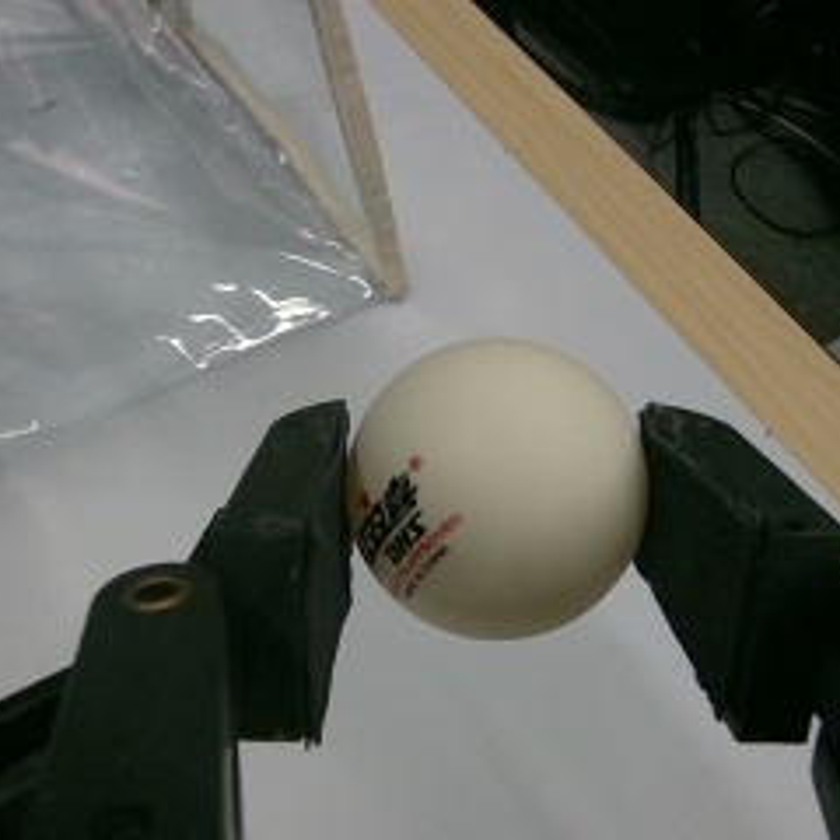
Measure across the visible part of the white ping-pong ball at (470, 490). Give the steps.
True span ≈ 3.4 cm
Edges: (351, 490), (645, 490)
Span in pixels = 645 - 351 = 294 px
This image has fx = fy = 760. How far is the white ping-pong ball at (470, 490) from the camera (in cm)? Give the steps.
Distance = focal length * true span / span in pixels = 760 * 3.4 / 294 = 8.8 cm
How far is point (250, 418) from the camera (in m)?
0.291
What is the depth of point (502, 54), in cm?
49.2
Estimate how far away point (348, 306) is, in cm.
33.0
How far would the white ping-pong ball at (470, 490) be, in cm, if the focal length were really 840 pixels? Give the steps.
Distance = focal length * true span / span in pixels = 840 * 3.4 / 294 = 9.7 cm
